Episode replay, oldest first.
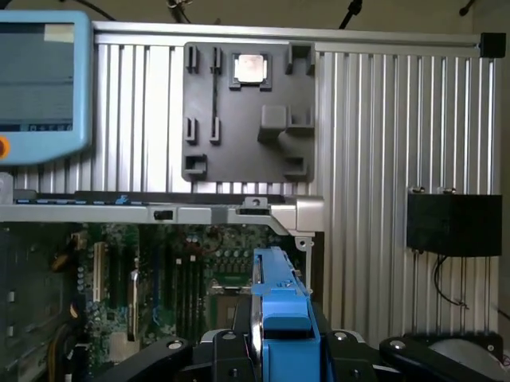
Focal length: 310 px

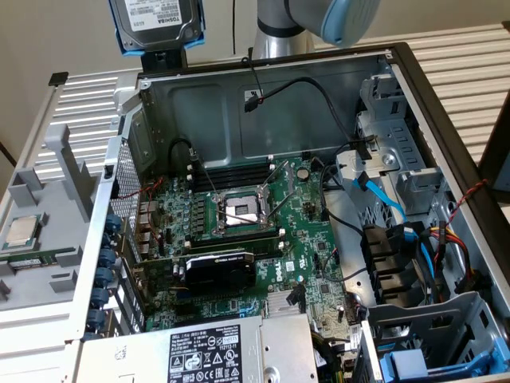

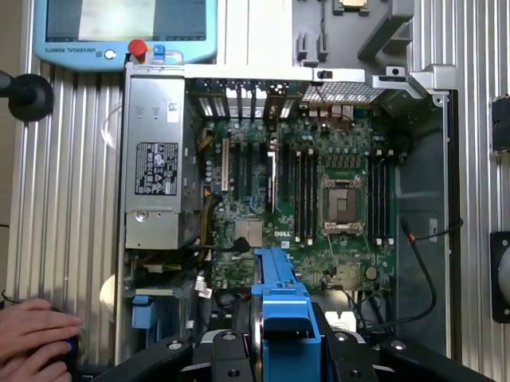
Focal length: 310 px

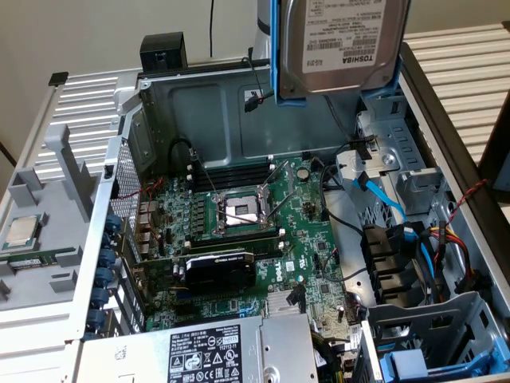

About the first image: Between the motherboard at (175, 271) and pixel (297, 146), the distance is 0.266 m.
